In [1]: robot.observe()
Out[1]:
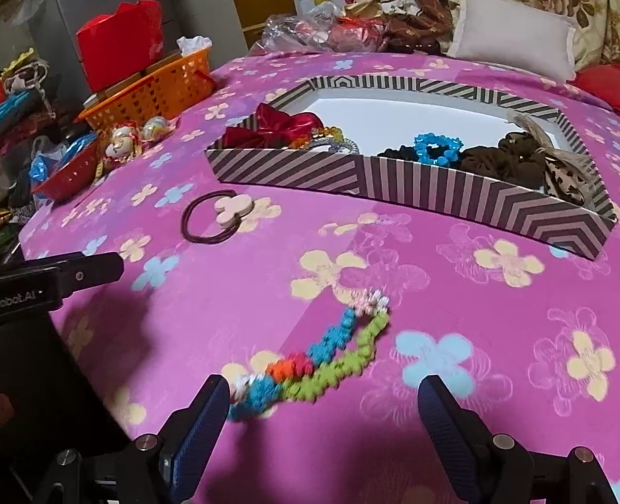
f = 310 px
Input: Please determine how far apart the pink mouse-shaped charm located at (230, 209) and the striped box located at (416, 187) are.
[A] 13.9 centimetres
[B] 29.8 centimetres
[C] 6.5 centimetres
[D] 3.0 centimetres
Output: [A] 13.9 centimetres
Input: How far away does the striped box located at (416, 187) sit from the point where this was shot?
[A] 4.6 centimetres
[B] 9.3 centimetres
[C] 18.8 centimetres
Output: [C] 18.8 centimetres
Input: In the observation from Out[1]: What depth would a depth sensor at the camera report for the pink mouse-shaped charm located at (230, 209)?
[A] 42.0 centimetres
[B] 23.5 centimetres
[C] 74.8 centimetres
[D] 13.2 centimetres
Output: [B] 23.5 centimetres
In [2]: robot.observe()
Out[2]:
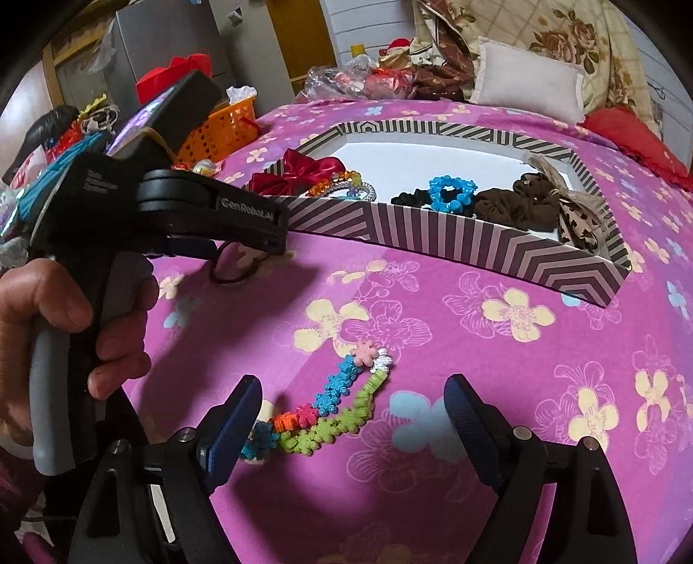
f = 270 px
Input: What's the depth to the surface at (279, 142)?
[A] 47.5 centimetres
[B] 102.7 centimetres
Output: [A] 47.5 centimetres
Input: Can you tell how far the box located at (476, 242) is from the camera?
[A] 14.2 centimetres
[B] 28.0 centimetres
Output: [A] 14.2 centimetres
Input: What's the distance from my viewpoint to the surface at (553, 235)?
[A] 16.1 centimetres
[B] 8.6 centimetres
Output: [A] 16.1 centimetres
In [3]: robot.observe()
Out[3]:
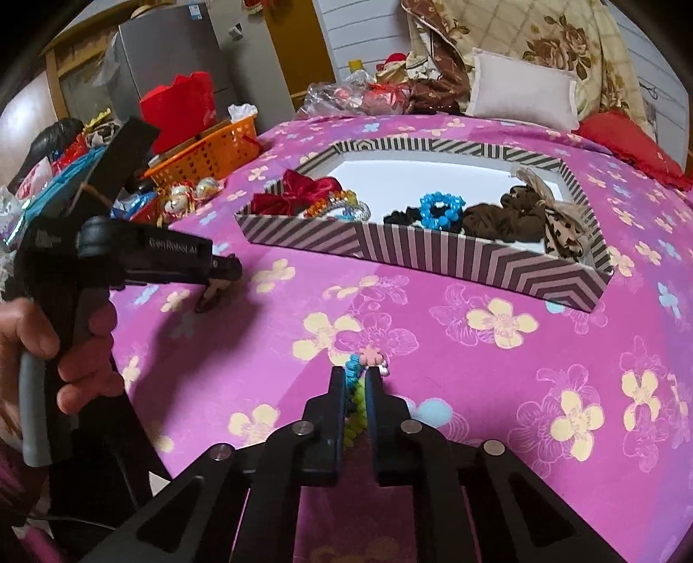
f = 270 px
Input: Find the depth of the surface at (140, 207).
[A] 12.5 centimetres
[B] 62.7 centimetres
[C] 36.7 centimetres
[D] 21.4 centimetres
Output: [C] 36.7 centimetres
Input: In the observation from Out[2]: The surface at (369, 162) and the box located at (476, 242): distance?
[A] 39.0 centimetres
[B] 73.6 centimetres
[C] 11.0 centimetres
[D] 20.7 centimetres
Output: [D] 20.7 centimetres
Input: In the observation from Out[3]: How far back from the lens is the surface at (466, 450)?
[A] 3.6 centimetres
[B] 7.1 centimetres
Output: [B] 7.1 centimetres
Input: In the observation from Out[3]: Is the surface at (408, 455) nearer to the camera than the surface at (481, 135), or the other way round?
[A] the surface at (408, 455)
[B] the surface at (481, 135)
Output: [A] the surface at (408, 455)
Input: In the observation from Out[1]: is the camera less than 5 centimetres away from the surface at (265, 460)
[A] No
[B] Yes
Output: [A] No
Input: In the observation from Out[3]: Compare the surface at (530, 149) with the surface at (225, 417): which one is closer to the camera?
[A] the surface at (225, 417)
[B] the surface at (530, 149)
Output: [A] the surface at (225, 417)
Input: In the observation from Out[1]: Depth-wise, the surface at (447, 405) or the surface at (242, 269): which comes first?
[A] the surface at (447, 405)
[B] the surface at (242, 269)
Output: [A] the surface at (447, 405)
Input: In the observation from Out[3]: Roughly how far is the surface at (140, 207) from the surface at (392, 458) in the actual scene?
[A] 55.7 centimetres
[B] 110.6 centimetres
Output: [A] 55.7 centimetres
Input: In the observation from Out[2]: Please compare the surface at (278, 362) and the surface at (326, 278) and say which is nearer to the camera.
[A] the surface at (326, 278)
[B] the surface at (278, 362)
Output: [B] the surface at (278, 362)
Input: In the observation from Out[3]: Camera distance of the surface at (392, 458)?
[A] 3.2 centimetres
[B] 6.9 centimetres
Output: [B] 6.9 centimetres
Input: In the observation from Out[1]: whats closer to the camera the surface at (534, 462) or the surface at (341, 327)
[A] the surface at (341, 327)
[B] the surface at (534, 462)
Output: [B] the surface at (534, 462)
